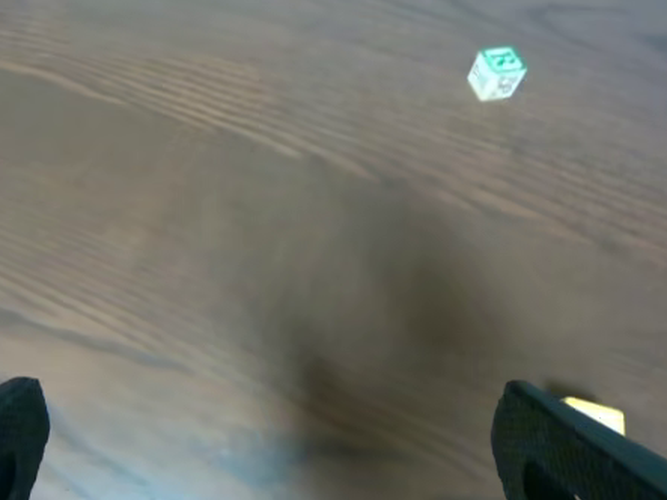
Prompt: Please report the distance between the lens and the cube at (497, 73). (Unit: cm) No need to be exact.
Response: The depth is 40 centimetres.

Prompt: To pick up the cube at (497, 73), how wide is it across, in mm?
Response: Around 42 millimetres, I'd say.

